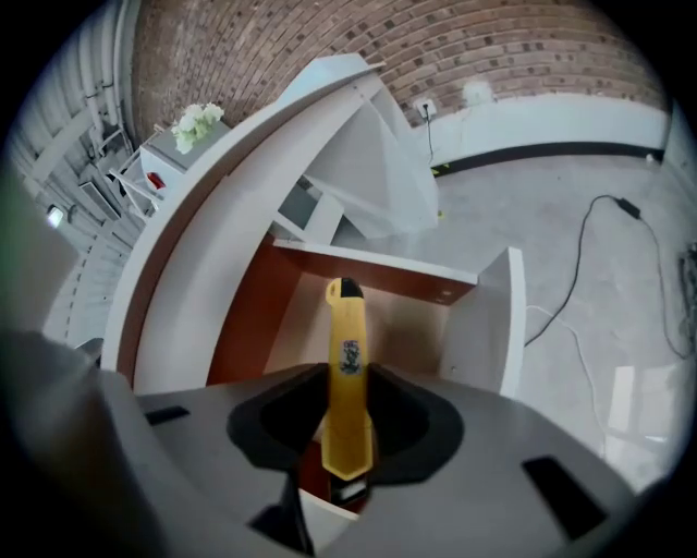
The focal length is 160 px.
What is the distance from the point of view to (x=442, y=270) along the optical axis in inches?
6.34

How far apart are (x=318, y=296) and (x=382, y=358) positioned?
14.7 cm

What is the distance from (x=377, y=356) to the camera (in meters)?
0.23

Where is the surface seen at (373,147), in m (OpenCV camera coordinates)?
(0.088, -0.500, 0.508)

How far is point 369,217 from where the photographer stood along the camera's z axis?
34.53 inches

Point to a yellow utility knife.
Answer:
[345, 328]

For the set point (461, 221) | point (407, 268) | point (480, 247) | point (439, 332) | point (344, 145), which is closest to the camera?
point (407, 268)

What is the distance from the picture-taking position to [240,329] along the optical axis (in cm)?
21.2

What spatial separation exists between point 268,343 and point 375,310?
19.8cm

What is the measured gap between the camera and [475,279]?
0.15 meters

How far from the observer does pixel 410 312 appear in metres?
0.25

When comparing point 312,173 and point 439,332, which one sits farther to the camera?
point 312,173

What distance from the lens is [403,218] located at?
31.94 inches

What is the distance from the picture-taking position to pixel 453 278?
156mm

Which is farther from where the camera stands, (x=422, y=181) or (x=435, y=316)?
(x=422, y=181)

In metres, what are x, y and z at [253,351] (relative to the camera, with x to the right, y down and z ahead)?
(-0.159, 0.115, 0.240)

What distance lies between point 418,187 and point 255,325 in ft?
2.50

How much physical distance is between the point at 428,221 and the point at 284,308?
806 mm
